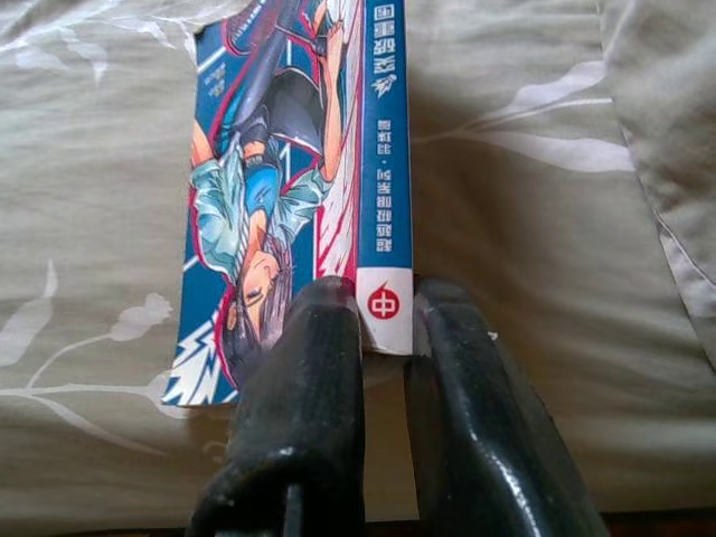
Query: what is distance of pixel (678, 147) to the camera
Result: Approx. 161 mm
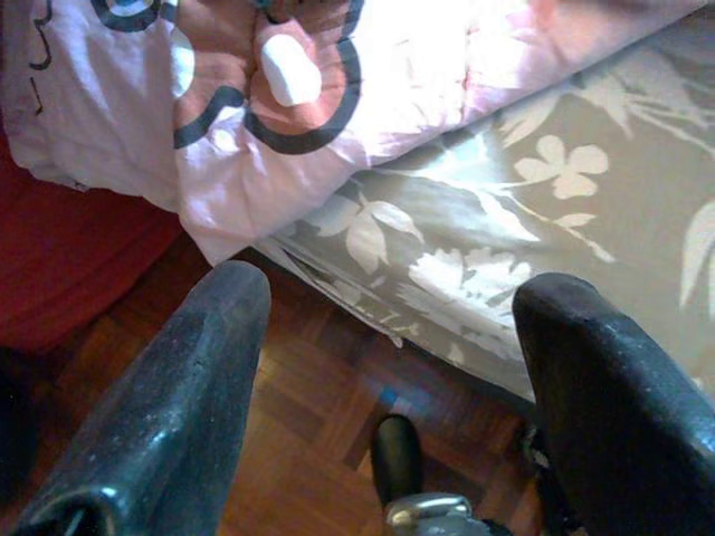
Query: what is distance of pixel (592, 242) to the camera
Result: Approx. 270 mm
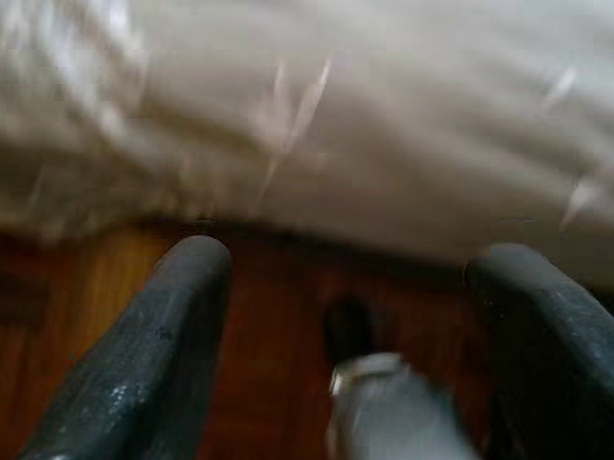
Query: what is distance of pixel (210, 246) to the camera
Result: Approx. 96 mm
